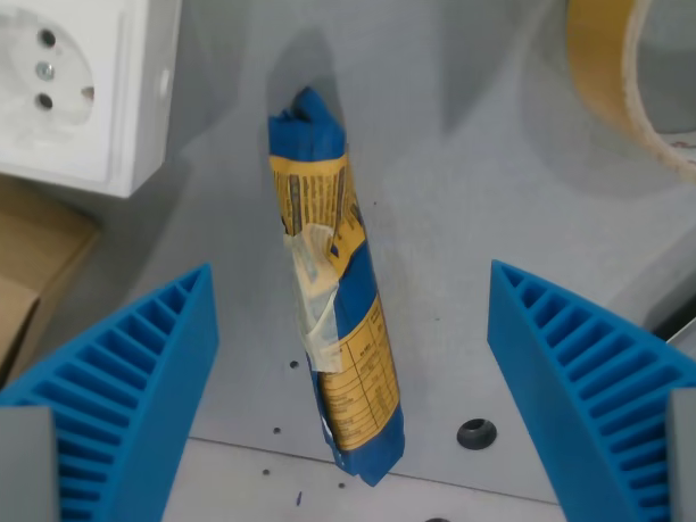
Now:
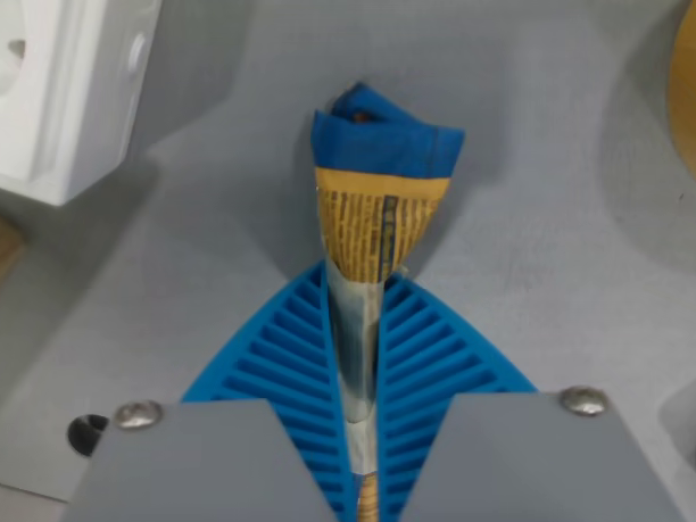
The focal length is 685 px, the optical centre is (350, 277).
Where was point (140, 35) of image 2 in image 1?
[166, 70]
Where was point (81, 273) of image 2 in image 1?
[142, 250]
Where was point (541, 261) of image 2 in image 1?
[489, 200]
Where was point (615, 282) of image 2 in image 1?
[549, 210]
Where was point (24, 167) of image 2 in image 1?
[102, 172]
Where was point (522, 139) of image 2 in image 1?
[458, 108]
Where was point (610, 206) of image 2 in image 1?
[534, 151]
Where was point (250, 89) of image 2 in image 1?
[250, 96]
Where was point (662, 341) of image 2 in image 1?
[595, 253]
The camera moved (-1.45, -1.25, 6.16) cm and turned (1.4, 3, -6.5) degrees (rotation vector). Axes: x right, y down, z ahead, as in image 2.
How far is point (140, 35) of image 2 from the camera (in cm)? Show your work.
Same point in image 1: (166, 70)
Lens distortion: small
With the camera's turn undone = (166, 70) rotated by (-1.4, -3, 6.5) degrees = (153, 64)
Shift in y = 64 - 35 = 29 px
Pixels from centre = 64 - 277 = -213 px
Depth = (focal length * move down - pixels from centre * move ahead) / shift = (685 * (-1.25) - (-213) * 6.16) / 29 = (-856.25 - (-1312.08)) / 29 = 455.83 / 29 = 15.7 cm
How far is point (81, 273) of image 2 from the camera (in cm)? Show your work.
Same point in image 1: (142, 250)
Lens distortion: small
With the camera's turn undone = (142, 250) rotated by (-1.4, -3, 6.5) degrees = (106, 241)
Shift in y = 241 - 273 = -32 px
Pixels from centre = 241 - 277 = -36 px
Depth = (focal length * move down - pixels from centre * move ahead) / shift = (685 * (-1.25) - (-36) * 6.16) / (-32) = (-856.25 - (-221.76)) / (-32) = -634.49 / (-32) = 19.8 cm
